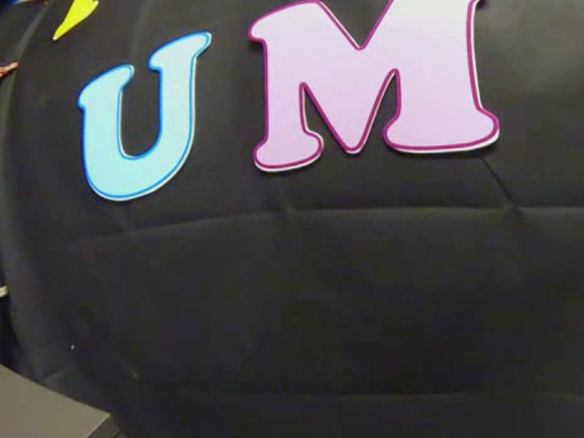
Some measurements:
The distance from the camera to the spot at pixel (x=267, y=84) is 61 cm.
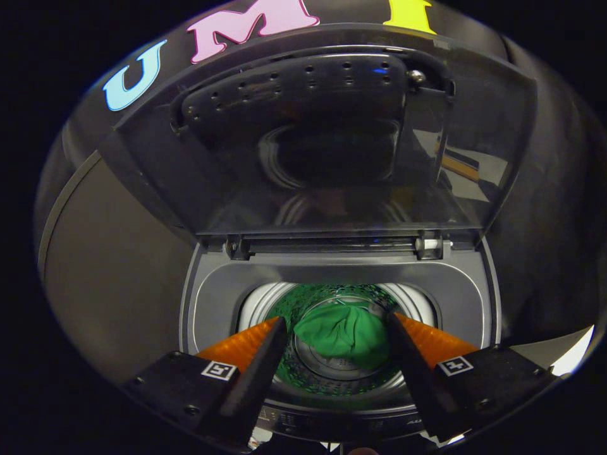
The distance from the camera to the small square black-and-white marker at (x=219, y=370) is 6 cm.
